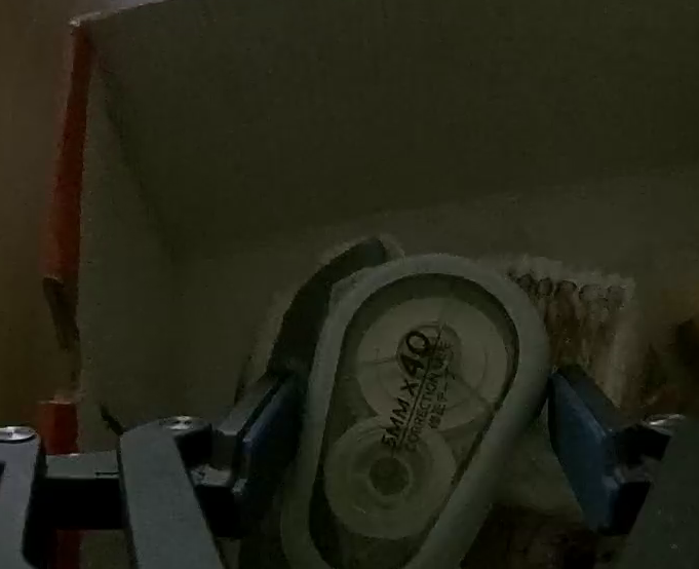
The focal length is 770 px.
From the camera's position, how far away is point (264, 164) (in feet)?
0.82

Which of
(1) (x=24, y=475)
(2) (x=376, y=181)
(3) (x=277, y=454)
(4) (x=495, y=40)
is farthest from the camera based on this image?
(2) (x=376, y=181)

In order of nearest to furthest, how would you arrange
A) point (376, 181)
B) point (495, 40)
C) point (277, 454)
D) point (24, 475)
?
1. point (24, 475)
2. point (277, 454)
3. point (495, 40)
4. point (376, 181)

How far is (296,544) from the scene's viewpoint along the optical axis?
5.05 inches

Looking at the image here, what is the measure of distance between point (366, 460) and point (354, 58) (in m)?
0.13

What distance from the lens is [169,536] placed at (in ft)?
0.26

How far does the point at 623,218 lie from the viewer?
0.898 feet

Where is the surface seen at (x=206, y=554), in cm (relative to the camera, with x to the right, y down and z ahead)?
(-1.5, 2.8, 7.6)

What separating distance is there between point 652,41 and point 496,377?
0.16 metres

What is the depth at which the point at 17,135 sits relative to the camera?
4.475 ft

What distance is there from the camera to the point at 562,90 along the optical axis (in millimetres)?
246

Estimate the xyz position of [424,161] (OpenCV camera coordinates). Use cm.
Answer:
(2.6, -4.2, 26.2)

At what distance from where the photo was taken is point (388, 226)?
27.7 centimetres

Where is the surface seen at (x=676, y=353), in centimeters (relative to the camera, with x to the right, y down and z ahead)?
(10.5, 2.4, 23.3)

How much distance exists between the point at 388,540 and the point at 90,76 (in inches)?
5.71

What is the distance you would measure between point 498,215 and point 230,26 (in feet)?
0.40

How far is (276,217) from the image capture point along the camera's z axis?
271 millimetres

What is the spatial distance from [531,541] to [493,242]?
119mm

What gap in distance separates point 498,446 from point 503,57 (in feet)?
0.48

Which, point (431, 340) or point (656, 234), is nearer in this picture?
point (431, 340)

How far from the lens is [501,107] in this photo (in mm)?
249

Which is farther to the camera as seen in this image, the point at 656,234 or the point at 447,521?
the point at 656,234

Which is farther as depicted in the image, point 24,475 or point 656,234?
point 656,234
